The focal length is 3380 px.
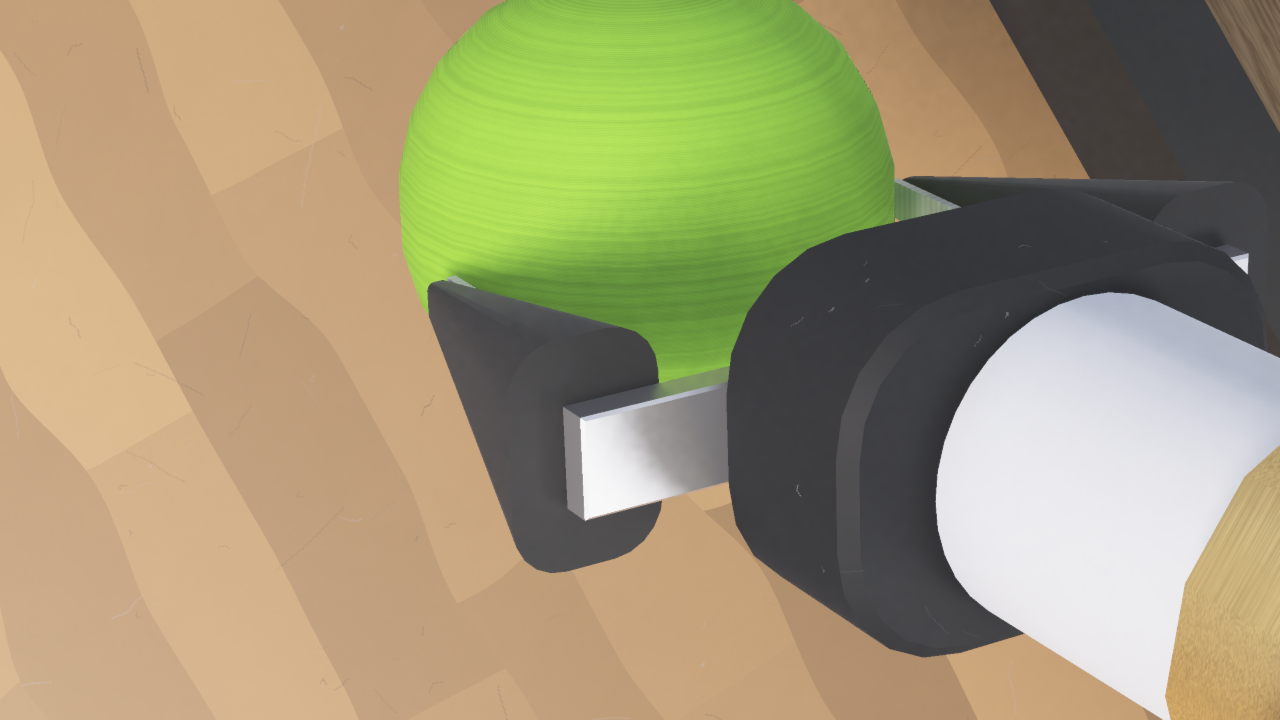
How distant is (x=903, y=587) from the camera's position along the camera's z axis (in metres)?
0.456

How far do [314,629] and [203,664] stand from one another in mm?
27

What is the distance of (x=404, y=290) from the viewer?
775 mm

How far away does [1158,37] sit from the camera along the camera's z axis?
0.655 meters

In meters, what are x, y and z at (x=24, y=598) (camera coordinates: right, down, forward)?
(-0.141, 0.055, 0.775)

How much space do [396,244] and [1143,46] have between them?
198mm

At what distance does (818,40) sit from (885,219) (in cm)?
3.1

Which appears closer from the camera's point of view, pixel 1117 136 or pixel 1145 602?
pixel 1145 602

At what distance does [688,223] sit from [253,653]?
0.289 metres

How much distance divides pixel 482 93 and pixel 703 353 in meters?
0.054

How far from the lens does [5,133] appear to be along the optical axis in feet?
2.541

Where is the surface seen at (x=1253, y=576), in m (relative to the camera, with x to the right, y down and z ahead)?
(0.070, 0.025, 0.387)

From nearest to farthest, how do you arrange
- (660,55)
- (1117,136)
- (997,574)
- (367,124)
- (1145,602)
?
(1145,602) < (997,574) < (660,55) < (1117,136) < (367,124)

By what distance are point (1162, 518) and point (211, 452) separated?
0.398 m

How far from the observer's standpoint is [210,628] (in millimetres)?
775

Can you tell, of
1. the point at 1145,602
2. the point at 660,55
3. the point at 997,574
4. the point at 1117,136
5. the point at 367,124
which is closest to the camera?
the point at 1145,602

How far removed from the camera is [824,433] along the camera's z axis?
0.449 m

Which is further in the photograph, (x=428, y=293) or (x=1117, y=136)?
(x=1117, y=136)

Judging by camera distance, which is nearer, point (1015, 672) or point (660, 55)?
point (660, 55)

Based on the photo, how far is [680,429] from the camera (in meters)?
0.470

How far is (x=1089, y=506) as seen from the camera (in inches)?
16.64

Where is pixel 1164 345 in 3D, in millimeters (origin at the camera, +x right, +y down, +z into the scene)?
(68, -2, 435)

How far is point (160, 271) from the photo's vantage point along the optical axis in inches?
30.50
